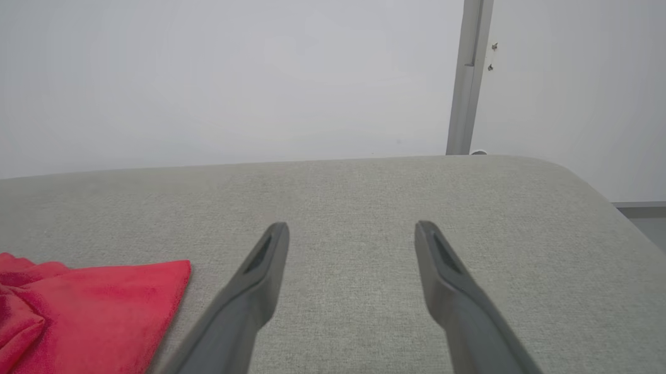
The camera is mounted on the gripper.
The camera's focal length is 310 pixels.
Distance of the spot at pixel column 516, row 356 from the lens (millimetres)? 59 mm.
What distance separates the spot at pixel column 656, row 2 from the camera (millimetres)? 514 mm.
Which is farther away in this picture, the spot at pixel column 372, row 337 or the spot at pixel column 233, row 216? The spot at pixel column 233, row 216.
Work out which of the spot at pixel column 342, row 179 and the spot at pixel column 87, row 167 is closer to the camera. The spot at pixel column 342, row 179.
